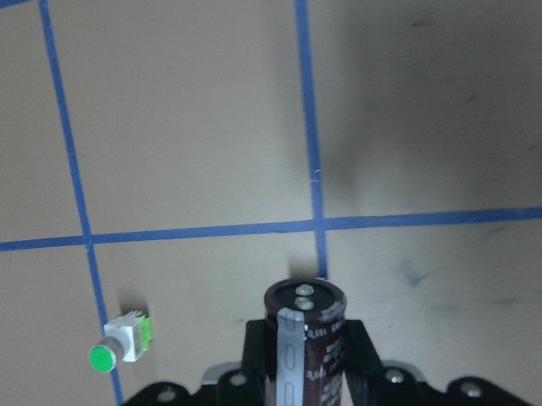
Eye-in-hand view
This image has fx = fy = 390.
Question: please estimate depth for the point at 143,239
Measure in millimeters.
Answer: Around 386 millimeters.

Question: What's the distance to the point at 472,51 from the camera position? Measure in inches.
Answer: About 11.7 inches.

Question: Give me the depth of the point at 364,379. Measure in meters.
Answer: The depth is 0.120 meters.

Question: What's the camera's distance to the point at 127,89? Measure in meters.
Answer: 0.359 meters.

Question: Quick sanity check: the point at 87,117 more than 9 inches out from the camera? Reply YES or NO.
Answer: YES

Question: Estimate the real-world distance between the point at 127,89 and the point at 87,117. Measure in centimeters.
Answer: roughly 5.1 centimeters

